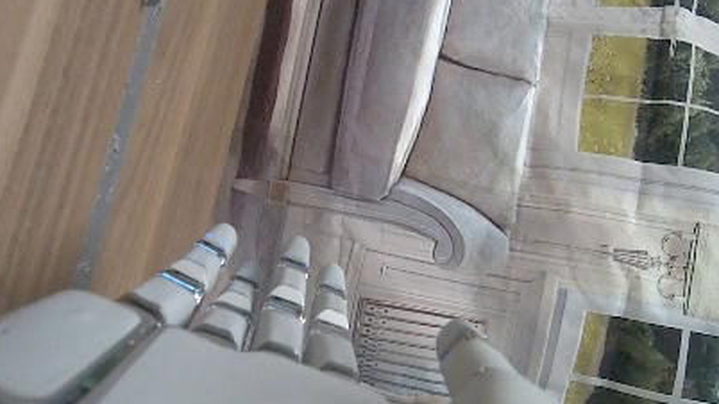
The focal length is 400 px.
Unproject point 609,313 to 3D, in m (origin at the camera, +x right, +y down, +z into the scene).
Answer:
(0.320, 0.136, 0.528)

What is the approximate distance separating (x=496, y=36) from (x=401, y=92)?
16.2 cm

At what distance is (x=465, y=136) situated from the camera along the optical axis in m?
0.558

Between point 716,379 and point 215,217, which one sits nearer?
point 215,217

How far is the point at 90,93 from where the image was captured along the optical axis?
18.4 cm

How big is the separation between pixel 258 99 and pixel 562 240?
1.394 feet

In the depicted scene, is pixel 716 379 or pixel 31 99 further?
pixel 716 379

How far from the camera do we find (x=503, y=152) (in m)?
0.564

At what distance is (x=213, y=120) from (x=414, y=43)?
27.5 cm

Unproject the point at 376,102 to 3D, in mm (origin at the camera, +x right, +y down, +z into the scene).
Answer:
(18, -111, 519)

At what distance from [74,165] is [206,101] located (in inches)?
7.76

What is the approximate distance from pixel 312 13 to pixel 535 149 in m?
0.336

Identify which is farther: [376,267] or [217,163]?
[376,267]

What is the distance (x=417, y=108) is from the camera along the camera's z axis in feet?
1.769

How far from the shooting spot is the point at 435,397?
490 mm

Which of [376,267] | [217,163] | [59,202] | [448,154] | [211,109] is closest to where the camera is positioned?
[59,202]

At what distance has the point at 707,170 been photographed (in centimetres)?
55.6

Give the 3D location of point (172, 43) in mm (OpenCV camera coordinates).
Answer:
(-125, -96, 269)

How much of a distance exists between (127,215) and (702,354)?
26.31 inches

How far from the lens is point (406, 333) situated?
1.614ft

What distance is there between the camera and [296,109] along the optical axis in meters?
0.506

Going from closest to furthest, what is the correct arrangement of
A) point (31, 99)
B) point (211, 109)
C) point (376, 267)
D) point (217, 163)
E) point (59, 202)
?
point (31, 99)
point (59, 202)
point (211, 109)
point (217, 163)
point (376, 267)

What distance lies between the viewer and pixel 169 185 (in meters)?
0.309
